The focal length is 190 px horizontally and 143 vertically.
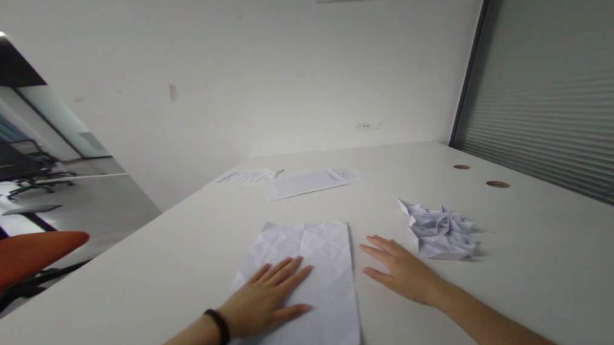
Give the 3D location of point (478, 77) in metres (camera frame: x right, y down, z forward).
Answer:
(0.889, -0.659, 0.903)

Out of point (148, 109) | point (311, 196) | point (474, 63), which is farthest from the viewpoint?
point (148, 109)

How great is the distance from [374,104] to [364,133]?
0.218 meters

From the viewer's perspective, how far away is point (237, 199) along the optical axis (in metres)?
0.689

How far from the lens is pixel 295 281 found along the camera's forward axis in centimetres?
31.1

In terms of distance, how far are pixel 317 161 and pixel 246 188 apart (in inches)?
16.19

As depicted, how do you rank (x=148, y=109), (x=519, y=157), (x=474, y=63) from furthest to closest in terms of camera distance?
(x=148, y=109) > (x=474, y=63) > (x=519, y=157)

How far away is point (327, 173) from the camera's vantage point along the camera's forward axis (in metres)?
0.835

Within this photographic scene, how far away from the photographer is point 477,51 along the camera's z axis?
0.874 meters

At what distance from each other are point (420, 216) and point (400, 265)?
0.195 meters

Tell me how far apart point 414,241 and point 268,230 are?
328 mm

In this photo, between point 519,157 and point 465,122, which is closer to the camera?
point 519,157

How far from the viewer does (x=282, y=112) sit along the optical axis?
1.163 meters

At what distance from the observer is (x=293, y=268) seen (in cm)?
33.7

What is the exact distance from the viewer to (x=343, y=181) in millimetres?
709

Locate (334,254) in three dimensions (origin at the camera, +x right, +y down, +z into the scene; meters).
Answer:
(0.055, 0.216, 0.357)

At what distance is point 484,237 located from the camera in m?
0.341

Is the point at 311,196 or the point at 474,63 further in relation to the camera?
the point at 474,63

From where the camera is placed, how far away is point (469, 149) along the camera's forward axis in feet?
3.334

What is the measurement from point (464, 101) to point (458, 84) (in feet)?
0.399

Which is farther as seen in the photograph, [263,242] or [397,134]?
[397,134]

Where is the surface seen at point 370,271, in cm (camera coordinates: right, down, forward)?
(10.4, 21.5, 28.5)

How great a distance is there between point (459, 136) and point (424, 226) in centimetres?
109.2
